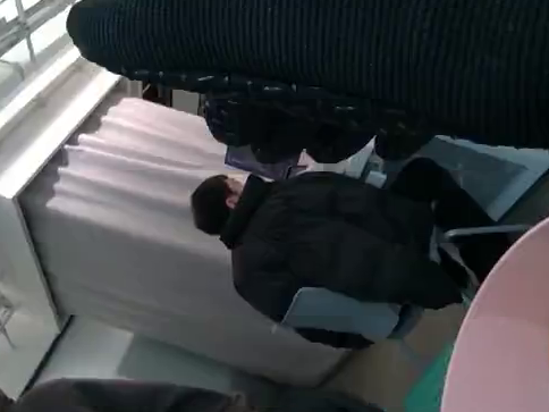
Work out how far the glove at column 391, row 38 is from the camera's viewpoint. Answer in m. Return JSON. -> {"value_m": 0.07}
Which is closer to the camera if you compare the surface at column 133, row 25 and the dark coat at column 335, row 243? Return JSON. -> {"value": "surface at column 133, row 25"}
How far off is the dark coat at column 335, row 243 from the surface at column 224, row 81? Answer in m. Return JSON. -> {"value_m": 1.12}
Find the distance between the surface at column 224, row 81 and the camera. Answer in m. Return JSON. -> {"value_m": 0.08}
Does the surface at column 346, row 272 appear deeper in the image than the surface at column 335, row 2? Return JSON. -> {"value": true}
